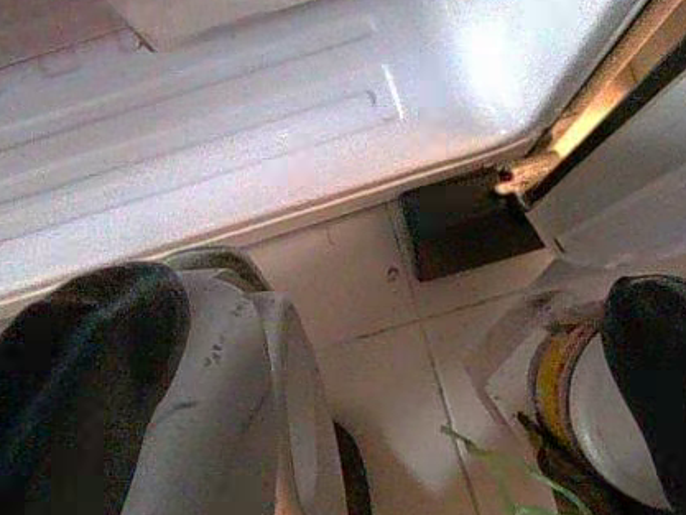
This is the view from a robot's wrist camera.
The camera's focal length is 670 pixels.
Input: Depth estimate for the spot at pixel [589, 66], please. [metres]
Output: 0.294 metres
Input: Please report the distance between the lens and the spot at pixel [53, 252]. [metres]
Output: 0.406 metres
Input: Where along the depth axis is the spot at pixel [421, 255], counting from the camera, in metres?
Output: 0.456 metres
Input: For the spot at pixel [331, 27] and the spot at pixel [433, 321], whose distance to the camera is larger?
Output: the spot at pixel [433, 321]
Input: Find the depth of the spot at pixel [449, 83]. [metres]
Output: 0.376 metres
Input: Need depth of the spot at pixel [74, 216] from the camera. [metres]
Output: 0.404 metres
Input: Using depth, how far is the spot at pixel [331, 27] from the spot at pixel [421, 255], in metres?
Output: 0.163 metres
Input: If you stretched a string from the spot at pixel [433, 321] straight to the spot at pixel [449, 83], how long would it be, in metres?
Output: 0.199 metres
